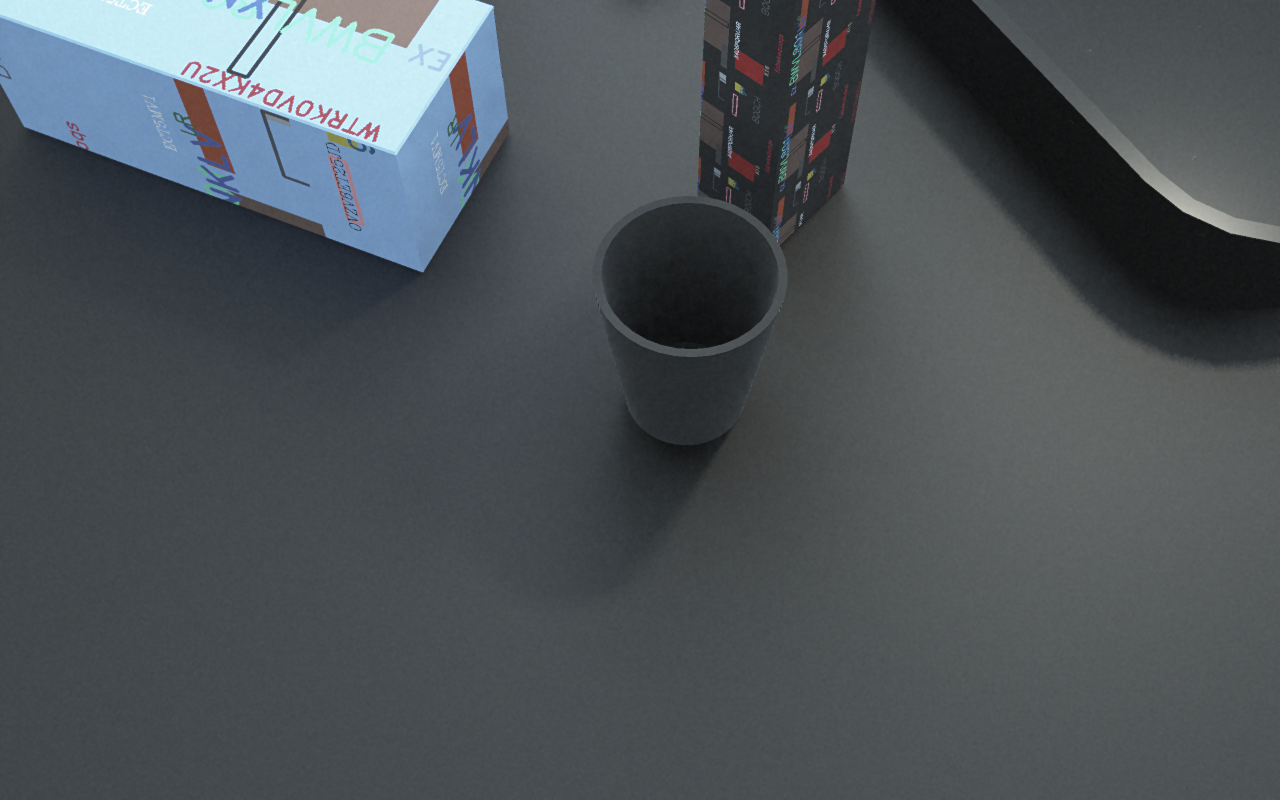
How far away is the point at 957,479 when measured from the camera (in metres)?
0.549

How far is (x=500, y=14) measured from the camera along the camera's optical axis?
26.22 inches

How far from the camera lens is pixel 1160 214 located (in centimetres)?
56.5

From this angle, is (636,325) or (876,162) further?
(876,162)

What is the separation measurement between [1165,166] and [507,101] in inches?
10.81

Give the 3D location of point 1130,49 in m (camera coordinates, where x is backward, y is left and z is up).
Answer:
(-0.649, -0.211, 0.151)

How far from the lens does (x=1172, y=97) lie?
0.635 m

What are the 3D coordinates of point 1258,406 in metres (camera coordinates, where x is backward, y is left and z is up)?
(-0.563, -0.232, -0.002)

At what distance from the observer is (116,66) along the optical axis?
562 millimetres

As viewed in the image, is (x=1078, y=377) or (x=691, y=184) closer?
(x=1078, y=377)

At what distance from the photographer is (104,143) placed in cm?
61.7

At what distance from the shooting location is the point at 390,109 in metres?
0.543

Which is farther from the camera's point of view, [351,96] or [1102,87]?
[1102,87]

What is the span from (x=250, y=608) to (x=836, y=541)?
0.681ft

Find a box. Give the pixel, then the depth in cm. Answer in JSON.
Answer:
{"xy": [276, 103], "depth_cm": 54.5}

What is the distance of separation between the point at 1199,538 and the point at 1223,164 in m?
0.171

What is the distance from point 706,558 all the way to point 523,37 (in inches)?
10.22

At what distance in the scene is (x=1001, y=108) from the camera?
62.5 centimetres
